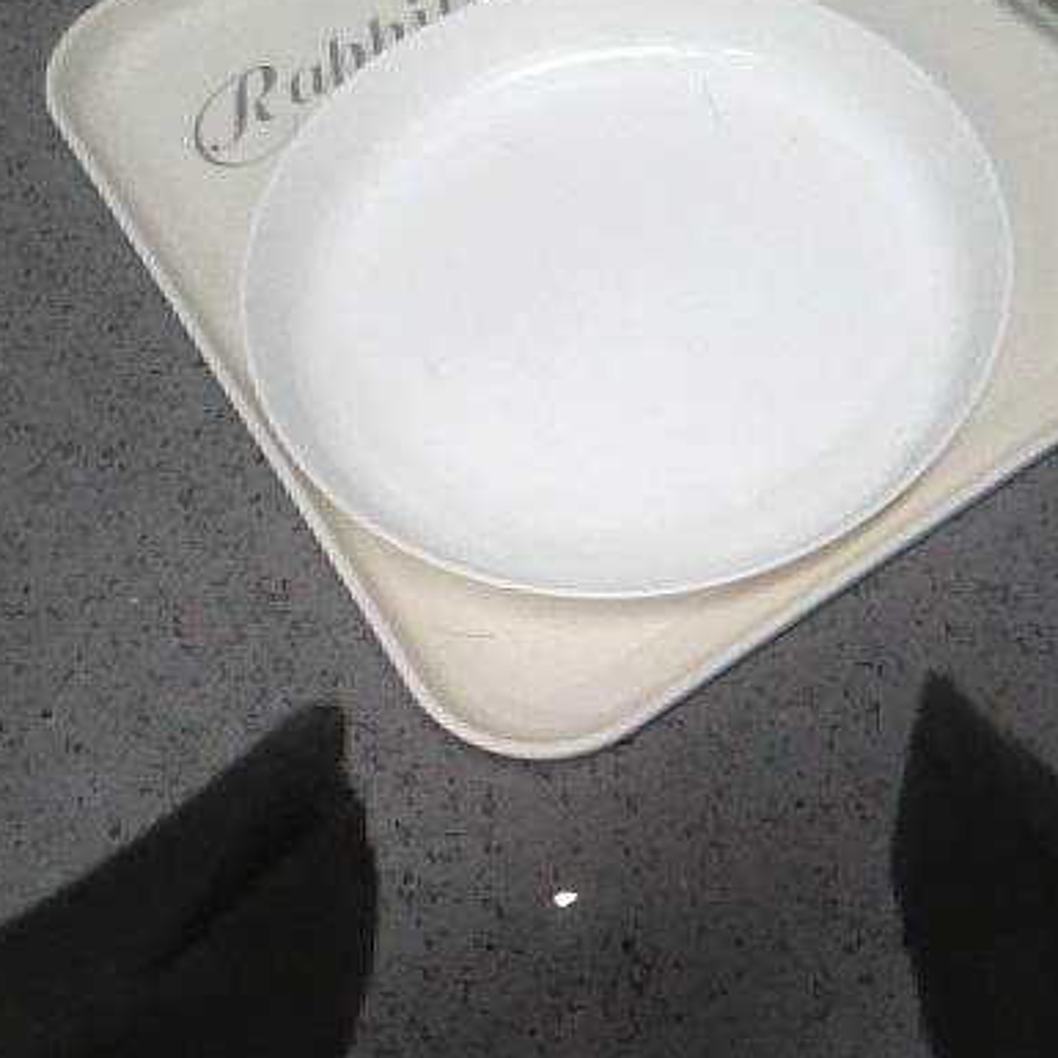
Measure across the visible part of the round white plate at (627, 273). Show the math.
True size: about 18.0 cm
Edge pixels: (245, 284), (1007, 284)
Apparent size = 1007 - 245 = 762 px
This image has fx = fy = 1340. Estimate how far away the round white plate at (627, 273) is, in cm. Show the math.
Distance = focal length * true size / apparent size = 1340 * 18.0 / 762 = 31.7 cm
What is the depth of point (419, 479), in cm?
31.3
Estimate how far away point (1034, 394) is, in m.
0.316
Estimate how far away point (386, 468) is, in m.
0.314
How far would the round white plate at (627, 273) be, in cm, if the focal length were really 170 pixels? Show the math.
Distance = focal length * true size / apparent size = 170 * 18.0 / 762 = 4.0 cm
